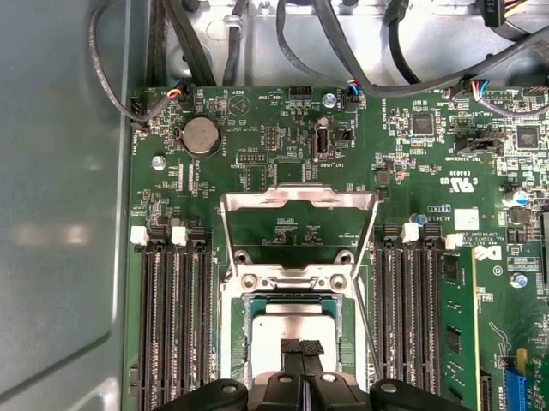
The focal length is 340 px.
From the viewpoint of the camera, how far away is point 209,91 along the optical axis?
191 millimetres

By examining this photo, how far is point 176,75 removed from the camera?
20.9 centimetres

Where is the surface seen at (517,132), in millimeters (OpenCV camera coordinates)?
(135, -43, 186)

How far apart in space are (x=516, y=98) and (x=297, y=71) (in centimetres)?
12.6

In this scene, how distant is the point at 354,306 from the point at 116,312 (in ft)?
0.41

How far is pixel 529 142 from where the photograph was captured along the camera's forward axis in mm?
185

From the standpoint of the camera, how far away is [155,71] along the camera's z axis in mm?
207

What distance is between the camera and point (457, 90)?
0.601 feet

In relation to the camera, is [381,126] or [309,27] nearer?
[381,126]

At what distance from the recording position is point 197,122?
0.602 ft

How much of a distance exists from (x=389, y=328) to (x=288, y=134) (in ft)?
0.38

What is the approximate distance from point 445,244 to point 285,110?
111 mm

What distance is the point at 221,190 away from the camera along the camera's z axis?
186 millimetres

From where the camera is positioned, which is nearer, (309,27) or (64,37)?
(64,37)

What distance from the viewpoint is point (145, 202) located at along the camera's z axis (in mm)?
187

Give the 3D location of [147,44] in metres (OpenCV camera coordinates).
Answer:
(-0.078, -0.102, 0.207)

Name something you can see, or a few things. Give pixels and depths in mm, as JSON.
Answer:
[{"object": "cpu cover", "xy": [296, 196], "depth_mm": 129}]

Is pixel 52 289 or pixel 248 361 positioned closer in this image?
pixel 52 289
